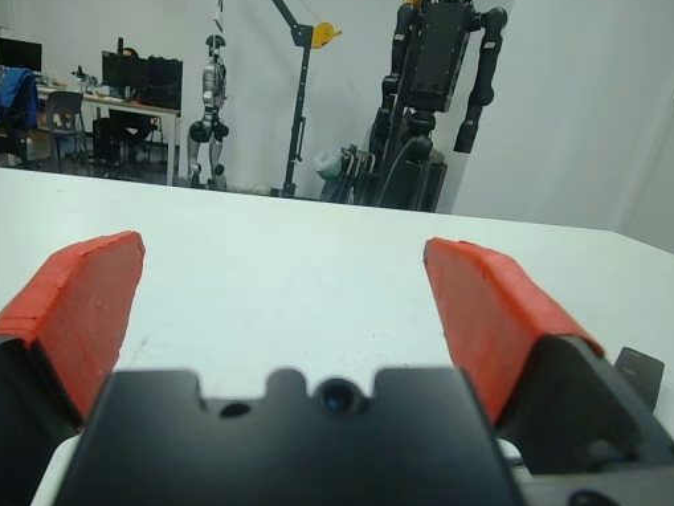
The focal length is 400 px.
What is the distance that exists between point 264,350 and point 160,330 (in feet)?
0.236

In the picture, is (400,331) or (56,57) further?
(56,57)

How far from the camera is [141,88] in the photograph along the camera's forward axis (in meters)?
2.899

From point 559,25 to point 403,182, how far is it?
1.486 metres

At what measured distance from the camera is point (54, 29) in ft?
9.931

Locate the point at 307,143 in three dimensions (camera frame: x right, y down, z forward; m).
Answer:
(-0.245, -0.892, 3.334)

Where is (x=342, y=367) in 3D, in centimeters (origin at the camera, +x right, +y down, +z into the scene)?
(0.4, 7.5, 25.9)

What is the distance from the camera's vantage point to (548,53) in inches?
111.92

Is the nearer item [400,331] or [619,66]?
[400,331]

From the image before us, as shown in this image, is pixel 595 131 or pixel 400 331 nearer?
pixel 400 331

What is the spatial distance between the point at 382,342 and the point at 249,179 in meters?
3.238

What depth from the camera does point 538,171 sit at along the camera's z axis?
3085 mm

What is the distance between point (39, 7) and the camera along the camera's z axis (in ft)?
9.707

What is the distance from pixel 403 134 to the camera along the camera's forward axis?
7.503 ft

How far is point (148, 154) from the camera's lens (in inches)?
125.72

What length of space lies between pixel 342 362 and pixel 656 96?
3664 millimetres

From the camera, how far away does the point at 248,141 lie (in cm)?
326.9
